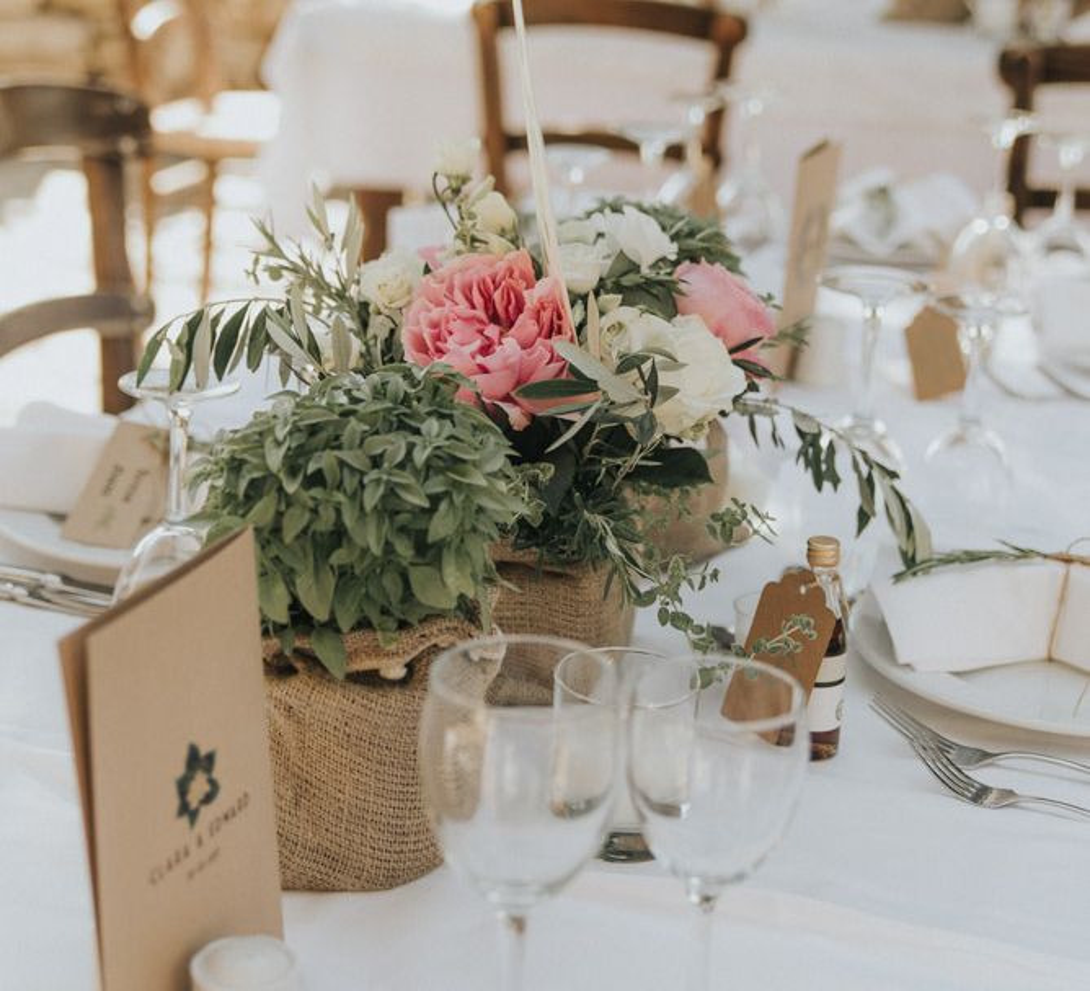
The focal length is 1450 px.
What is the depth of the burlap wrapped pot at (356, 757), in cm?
70.5
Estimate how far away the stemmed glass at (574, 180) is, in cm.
203.5
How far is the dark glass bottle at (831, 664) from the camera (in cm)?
84.5
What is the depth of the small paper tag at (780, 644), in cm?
83.0
